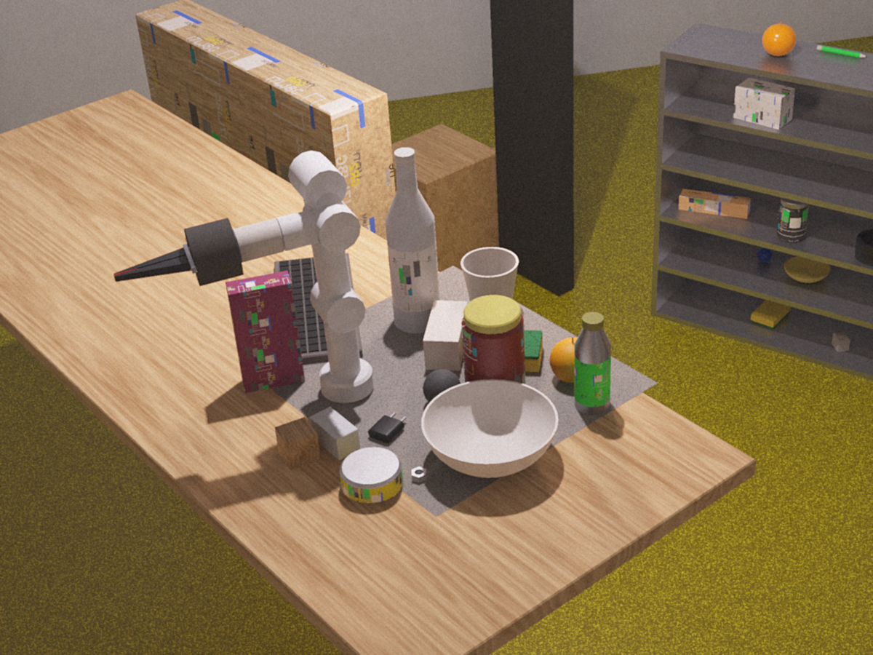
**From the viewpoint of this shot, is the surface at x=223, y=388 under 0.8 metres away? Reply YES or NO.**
NO

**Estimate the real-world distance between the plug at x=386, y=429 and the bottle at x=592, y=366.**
Measured point to point, the plug at x=386, y=429 and the bottle at x=592, y=366 are 0.31 metres apart.

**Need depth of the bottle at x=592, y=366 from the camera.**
The distance between the lens and the bottle at x=592, y=366 is 1.90 metres.

